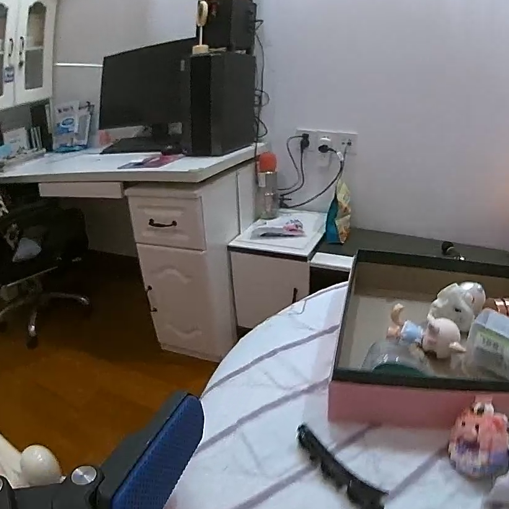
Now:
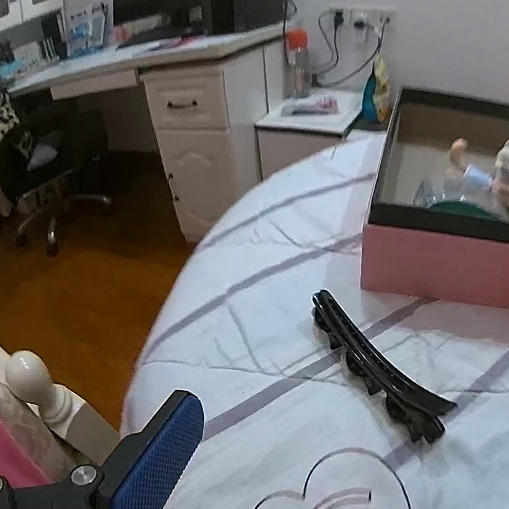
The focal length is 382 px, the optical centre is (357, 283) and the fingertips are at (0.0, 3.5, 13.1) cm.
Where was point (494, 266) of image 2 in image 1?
[419, 403]
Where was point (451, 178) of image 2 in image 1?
[391, 335]
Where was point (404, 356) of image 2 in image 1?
[358, 464]
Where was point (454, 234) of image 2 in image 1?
[392, 385]
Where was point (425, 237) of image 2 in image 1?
[371, 388]
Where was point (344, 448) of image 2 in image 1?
out of view
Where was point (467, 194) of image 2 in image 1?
[401, 354]
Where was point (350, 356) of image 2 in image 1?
[324, 465]
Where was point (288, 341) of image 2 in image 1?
[282, 456]
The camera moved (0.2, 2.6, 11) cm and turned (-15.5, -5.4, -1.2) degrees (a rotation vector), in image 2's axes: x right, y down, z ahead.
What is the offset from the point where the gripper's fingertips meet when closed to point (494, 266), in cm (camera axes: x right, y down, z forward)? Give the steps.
Same point in image 1: (419, 403)
Lens distortion: too large to triangulate
Depth ≈ 19.9 cm
Right of the camera ≈ 7.5 cm
Down from the camera ≈ -0.9 cm
Offset = (right, down, depth) - fingertips = (7.5, -0.9, 19.9) - (0.0, 3.5, 13.1) = (7.5, -4.4, 6.8) cm
Between the fingers? no
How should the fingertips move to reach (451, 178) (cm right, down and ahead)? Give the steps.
Same point in image 1: (391, 335)
Lens distortion: too large to triangulate
Depth ≈ 21.3 cm
Right of the camera ≈ 5.5 cm
Down from the camera ≈ -6.1 cm
Offset = (right, down, depth) - fingertips = (5.5, -6.1, 21.3) - (0.0, 3.5, 13.1) = (5.5, -9.6, 8.2) cm
Between the fingers? no
